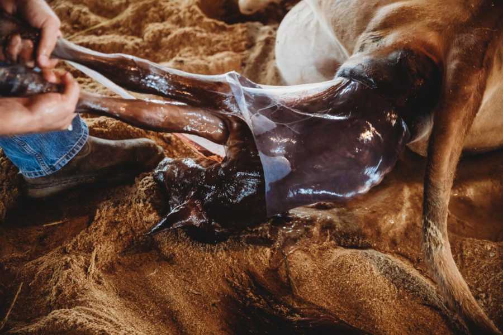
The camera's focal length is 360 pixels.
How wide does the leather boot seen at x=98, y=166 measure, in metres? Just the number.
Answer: 0.101
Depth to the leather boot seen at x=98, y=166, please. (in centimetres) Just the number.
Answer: 70.1
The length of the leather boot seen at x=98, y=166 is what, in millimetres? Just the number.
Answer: 280
